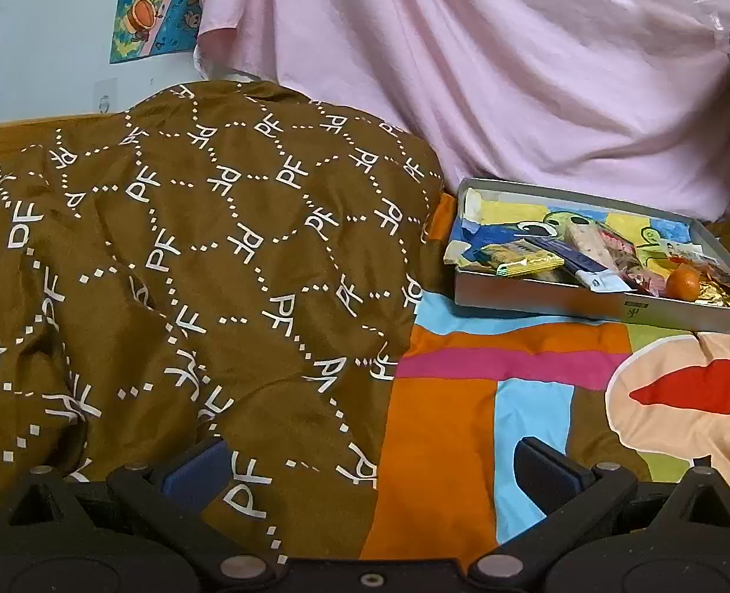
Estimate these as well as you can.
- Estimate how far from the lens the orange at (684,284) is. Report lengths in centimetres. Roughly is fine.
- Approx. 32 centimetres
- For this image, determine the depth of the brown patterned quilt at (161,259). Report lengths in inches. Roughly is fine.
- Approx. 12 inches
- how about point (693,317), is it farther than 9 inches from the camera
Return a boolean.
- True
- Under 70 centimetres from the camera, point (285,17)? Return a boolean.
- True
